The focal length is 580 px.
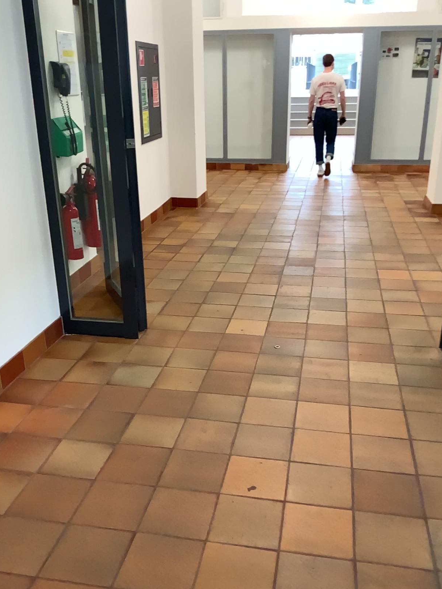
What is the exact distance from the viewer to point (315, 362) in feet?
10.7

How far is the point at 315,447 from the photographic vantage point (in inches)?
98.6

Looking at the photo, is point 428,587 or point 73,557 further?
point 73,557

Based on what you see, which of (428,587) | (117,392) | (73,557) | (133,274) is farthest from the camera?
(133,274)

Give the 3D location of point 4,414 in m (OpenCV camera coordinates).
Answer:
(-1.03, 0.57, 2.77)

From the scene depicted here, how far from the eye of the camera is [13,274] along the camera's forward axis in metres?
3.05

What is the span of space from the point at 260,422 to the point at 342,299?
68.5 inches

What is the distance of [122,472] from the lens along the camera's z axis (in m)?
2.36

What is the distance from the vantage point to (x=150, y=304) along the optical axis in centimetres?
413

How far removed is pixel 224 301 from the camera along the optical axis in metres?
4.18

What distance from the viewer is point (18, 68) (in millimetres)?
3020

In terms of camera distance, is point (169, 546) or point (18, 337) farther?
point (18, 337)

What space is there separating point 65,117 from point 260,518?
3272 mm

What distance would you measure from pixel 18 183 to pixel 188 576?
214 centimetres

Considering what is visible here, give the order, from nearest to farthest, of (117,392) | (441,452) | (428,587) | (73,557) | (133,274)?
1. (428,587)
2. (73,557)
3. (441,452)
4. (117,392)
5. (133,274)

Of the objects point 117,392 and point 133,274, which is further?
point 133,274

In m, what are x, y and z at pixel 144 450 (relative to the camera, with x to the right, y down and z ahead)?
(-0.33, 0.67, 2.50)

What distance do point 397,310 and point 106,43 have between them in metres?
2.46

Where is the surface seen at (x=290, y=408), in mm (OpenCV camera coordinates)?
(337, 553, 2802)

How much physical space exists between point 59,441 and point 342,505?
4.06 feet

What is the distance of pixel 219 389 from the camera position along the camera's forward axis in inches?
118

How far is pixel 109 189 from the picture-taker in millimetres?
3304

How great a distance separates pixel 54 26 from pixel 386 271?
308 cm
